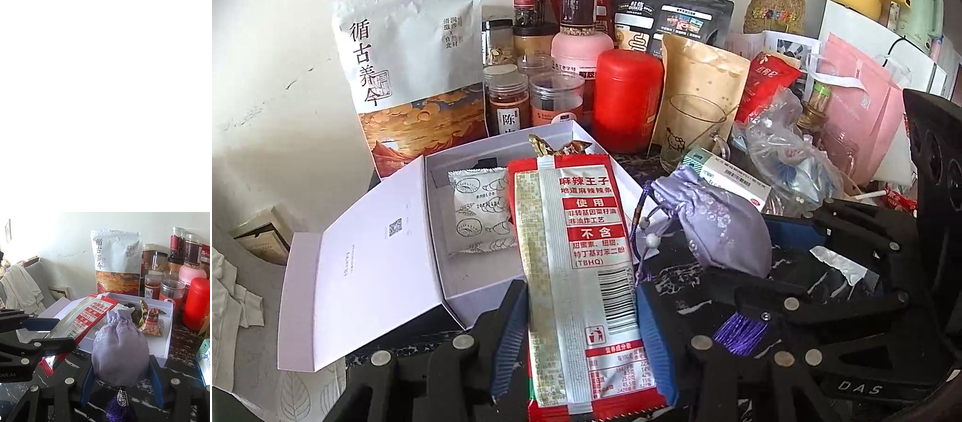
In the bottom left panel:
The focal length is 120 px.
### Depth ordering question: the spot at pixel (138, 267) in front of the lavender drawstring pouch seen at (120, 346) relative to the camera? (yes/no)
No.

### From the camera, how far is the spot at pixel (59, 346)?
Approximately 12.5 centimetres.

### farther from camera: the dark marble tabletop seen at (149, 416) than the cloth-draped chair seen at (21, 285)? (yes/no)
No.

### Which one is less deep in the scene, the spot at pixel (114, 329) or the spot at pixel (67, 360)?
The spot at pixel (114, 329).

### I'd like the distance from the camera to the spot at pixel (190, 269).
Approximately 32.3 centimetres.

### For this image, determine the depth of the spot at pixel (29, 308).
Approximately 84.3 centimetres.

